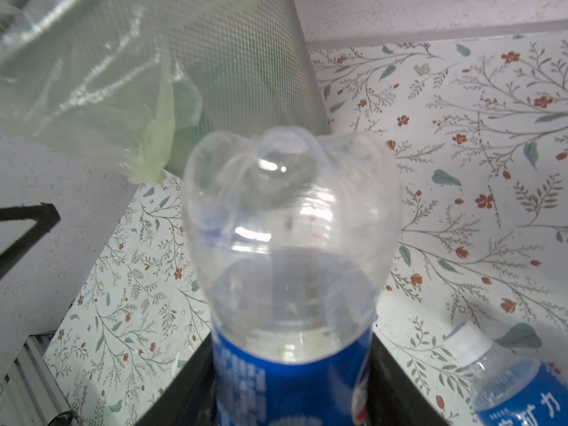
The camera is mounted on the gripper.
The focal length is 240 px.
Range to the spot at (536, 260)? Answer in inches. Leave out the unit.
8.8
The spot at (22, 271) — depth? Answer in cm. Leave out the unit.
49.7
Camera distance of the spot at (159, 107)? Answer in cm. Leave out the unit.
17.1
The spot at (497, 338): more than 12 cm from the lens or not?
yes
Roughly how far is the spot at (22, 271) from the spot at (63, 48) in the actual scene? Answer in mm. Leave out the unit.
576
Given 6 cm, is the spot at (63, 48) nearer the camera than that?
no
